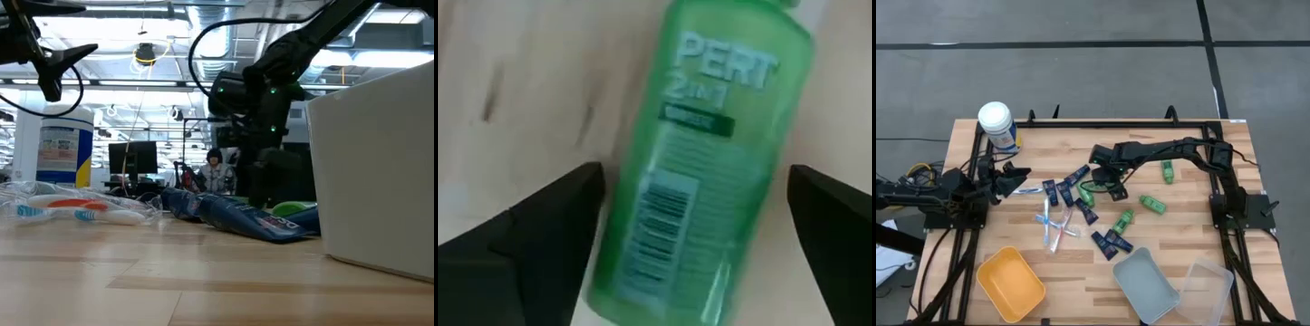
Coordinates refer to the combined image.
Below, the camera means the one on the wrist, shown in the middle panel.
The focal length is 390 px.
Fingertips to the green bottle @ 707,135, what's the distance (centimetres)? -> 3.1
